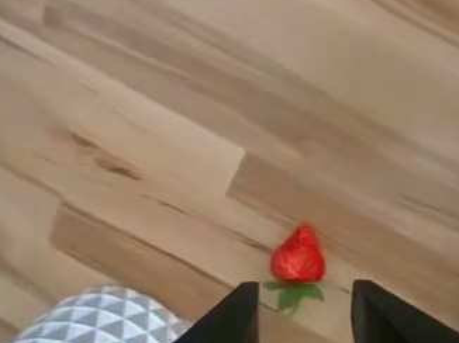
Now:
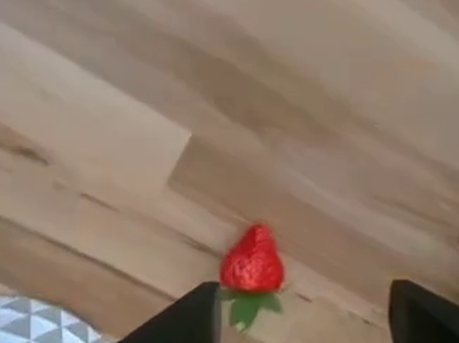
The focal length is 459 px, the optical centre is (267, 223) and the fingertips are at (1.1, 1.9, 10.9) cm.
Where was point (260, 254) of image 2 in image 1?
[303, 250]
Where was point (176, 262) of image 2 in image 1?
[235, 256]
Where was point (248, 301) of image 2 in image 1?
[292, 290]
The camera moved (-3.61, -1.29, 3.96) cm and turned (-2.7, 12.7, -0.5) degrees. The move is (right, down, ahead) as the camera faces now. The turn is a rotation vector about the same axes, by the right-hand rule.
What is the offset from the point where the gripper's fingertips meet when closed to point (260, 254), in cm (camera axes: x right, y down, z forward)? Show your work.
In image 1: (303, 250)
Lens distortion: small
Corrected for the turn = (303, 250) rotated by (2.7, -12.7, 0.5) degrees = (201, 228)
Shift in x = 201 - 260 = -59 px
Pixels from centre = 201 - 267 = -66 px
Depth = (focal length × move right - pixels from centre × move ahead) / shift = (459 × (-3.61) - (-66) × 3.96) / (-59) = (-1656.99 - (-261.36)) / (-59) = -1395.63 / (-59) = 23.7 cm
Right of the camera = (x - centre x) × depth / focal length = (260 - 267) × 23.7 / 459 = -0.4 cm
Down from the camera = (y - centre y) × depth / focal length = (254 - 223) × 23.7 / 459 = 1.6 cm
Offset = (right, down, depth) - fingertips = (-0.4, 1.6, 23.7) - (1.1, 1.9, 10.9) = (-1.5, -0.3, 12.8) cm
Would closing now pinch that exact spot? no
